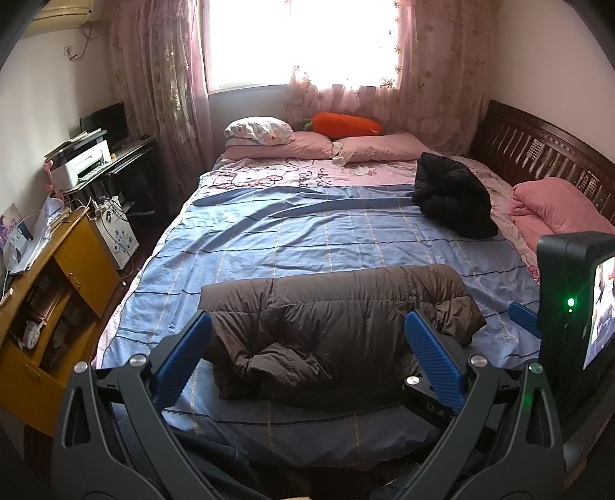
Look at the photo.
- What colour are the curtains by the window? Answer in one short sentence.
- The curtains are a dusty pink.
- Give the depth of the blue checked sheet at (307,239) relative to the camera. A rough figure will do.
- The distance from the camera to the blue checked sheet at (307,239) is 743 mm.
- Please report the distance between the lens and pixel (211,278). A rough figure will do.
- Pixel (211,278) lies at roughly 612 mm from the camera.
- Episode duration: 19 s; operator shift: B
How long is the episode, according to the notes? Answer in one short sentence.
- The episode lasts 19 s.
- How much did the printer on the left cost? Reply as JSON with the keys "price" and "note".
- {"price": null, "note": "The photo can't show what the printer cost."}
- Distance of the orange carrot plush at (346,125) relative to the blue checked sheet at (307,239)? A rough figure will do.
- Straight-line distance, the blue checked sheet at (307,239) to the orange carrot plush at (346,125): 1058 mm.
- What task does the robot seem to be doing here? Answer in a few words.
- Folding a puffer jacket.
